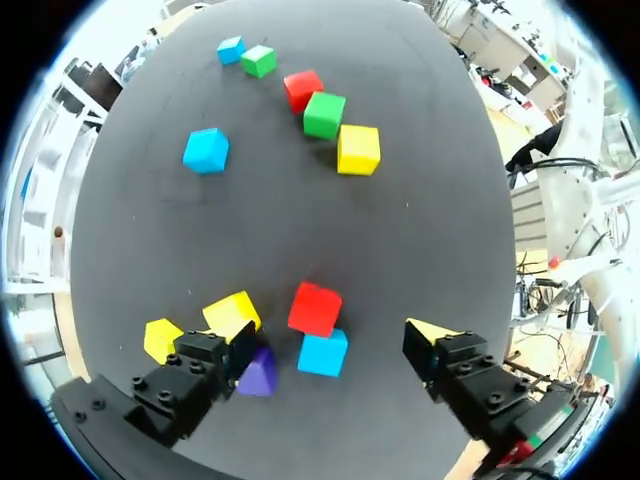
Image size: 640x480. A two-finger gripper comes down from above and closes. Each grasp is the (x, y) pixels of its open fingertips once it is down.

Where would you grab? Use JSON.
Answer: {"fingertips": [[281, 330], [355, 318]]}

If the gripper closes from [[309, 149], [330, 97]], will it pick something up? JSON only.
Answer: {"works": false, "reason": "blocked"}

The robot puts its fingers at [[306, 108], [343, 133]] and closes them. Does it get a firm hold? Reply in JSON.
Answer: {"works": false, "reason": "blocked"}

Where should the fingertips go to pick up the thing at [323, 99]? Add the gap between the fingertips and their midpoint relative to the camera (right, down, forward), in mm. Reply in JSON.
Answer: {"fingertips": [[285, 122], [360, 122]], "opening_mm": 71, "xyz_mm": [-6, -116, 173]}

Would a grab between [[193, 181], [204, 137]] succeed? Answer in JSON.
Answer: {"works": true}

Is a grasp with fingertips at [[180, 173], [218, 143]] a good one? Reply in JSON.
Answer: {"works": false, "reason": "finger_hits_object"}

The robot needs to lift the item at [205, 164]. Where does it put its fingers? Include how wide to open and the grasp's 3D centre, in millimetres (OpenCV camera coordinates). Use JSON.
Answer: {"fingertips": [[180, 161], [246, 148]], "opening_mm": 76, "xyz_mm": [-113, -86, 164]}

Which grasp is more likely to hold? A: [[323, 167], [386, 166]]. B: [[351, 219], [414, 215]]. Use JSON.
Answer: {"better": "A", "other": "misses"}

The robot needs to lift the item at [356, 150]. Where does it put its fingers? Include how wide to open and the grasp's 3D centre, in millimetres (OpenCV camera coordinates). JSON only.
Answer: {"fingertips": [[322, 157], [386, 162]], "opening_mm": 56, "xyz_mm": [22, -74, 171]}

